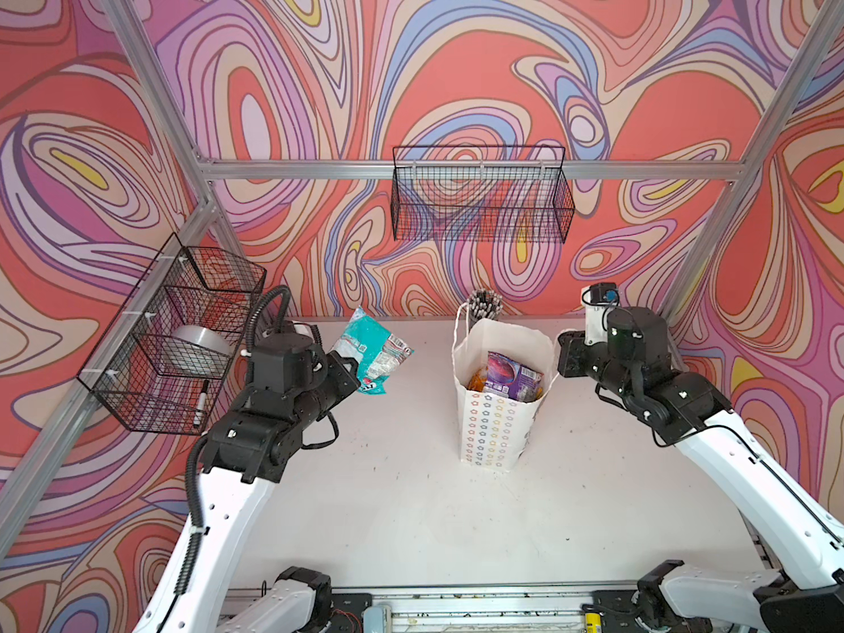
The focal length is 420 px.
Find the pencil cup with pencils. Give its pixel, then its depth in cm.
(484, 304), 101.2 cm
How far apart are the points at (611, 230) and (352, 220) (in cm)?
66.2
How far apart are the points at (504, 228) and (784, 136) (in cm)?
59.5
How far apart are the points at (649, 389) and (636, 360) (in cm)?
4.1
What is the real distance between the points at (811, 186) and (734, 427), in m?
0.611
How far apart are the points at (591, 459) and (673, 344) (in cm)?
53.3
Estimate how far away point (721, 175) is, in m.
0.937
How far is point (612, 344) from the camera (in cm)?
54.3
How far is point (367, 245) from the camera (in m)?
1.093
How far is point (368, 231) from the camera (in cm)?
106.7
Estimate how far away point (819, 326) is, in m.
0.747
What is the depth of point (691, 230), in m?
1.072
